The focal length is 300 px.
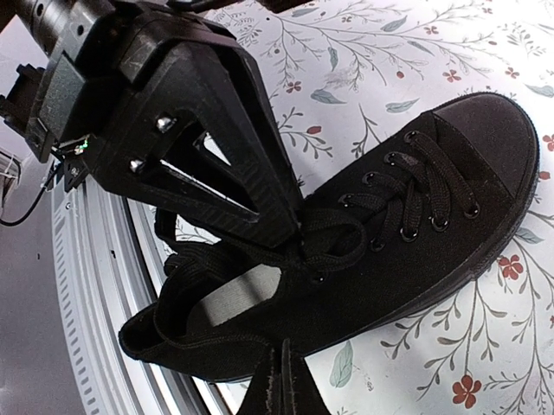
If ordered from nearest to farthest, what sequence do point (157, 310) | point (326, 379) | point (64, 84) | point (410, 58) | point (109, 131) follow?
point (64, 84) < point (109, 131) < point (157, 310) < point (326, 379) < point (410, 58)

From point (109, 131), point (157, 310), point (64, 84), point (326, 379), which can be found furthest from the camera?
point (326, 379)

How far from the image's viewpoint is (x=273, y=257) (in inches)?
4.58

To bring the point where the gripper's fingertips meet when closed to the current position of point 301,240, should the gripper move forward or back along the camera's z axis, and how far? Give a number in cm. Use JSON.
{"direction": "forward", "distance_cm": 2.4}

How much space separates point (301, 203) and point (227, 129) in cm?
4.6

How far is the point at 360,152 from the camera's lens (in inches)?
7.63

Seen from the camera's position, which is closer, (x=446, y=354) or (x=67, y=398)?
(x=446, y=354)

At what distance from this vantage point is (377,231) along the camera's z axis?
0.121 meters

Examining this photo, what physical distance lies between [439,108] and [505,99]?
4.0cm

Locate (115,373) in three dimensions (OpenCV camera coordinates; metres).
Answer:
(-0.141, 0.146, 0.201)

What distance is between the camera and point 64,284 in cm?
27.0

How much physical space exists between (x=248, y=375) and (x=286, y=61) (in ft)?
0.844

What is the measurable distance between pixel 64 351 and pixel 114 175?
26.8 centimetres

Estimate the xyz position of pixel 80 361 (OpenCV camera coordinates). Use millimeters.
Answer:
(-196, 155, 220)

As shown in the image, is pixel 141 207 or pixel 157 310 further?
pixel 141 207

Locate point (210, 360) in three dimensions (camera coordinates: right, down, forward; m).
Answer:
(-0.034, 0.077, 0.131)

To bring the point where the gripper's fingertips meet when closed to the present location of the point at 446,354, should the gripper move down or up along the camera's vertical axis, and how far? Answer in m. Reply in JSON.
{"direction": "down", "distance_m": 0.028}

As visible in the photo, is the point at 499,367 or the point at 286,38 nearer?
the point at 499,367

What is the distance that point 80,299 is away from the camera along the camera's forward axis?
0.250m

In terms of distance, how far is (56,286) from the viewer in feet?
0.904

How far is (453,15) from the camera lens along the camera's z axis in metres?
0.206

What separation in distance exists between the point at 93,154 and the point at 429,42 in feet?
0.854

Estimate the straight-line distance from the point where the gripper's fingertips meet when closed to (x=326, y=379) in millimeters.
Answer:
77

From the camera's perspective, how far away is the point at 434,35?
20.5 cm

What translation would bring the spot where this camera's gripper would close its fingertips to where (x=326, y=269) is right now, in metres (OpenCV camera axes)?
(0.017, -0.028, 0.018)

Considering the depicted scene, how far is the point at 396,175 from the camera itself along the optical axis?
0.423 ft

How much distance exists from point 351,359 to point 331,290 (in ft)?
0.181
